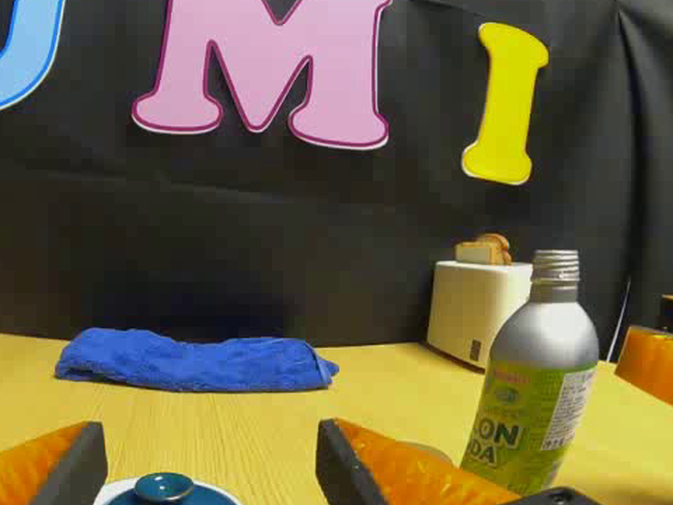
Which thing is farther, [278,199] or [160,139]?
[278,199]

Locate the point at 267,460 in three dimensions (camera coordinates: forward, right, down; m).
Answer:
(0.311, -0.043, 0.183)

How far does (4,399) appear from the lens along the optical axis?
1.041ft

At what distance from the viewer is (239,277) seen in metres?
0.606

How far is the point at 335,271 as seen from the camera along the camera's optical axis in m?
0.657

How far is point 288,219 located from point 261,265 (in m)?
0.081

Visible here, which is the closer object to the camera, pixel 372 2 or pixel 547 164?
pixel 372 2

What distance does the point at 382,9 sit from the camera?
1.938 feet

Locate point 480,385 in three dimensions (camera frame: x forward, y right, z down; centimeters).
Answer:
(53.1, 19.1, 18.7)

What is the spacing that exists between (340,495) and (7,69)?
63.5cm

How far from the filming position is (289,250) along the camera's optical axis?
623 mm

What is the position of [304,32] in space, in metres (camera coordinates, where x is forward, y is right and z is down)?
(0.559, -0.027, -0.345)

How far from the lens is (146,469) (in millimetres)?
266

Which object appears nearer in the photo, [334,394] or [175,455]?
[175,455]

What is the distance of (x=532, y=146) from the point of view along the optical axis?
2.319 ft

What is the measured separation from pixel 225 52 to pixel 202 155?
0.163 m

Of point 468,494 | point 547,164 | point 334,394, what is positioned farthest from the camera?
point 547,164

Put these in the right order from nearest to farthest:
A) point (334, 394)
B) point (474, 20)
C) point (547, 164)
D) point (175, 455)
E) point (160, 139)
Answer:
point (175, 455)
point (334, 394)
point (160, 139)
point (474, 20)
point (547, 164)

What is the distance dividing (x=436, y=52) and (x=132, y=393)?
67.7cm

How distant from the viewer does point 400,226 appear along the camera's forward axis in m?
0.676

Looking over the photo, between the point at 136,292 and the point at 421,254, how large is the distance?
430 mm

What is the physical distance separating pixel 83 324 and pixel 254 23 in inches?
21.19

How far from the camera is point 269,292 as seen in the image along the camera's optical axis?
0.628 meters
